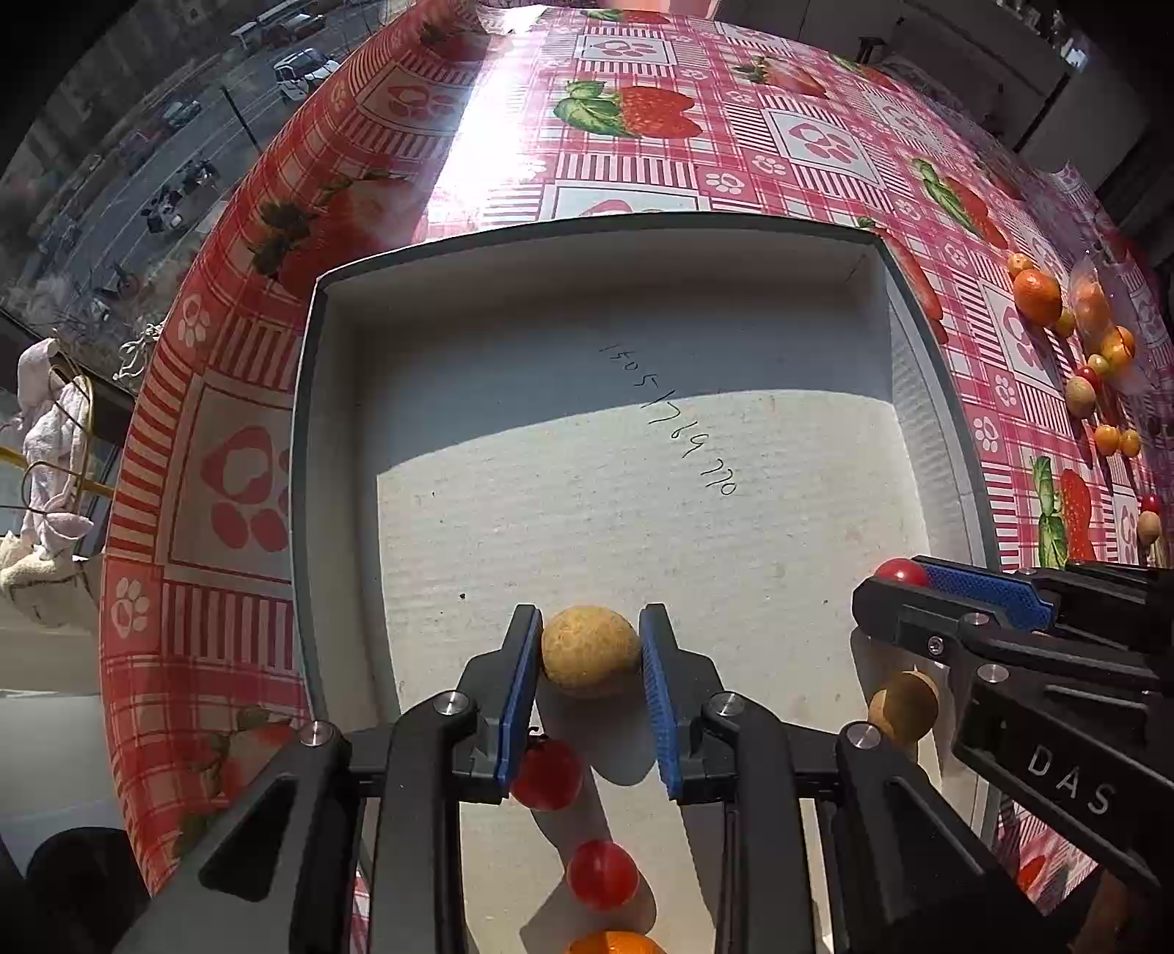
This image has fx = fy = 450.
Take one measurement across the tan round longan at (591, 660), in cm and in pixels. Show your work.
Real span ≈ 2.2 cm
Endpoints: (586, 606), (595, 691)
Apparent span = √((595 - 586)² + (691 - 606)²) = 85 px
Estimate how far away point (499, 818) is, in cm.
11.6
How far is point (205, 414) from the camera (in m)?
0.11
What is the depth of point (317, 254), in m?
0.14
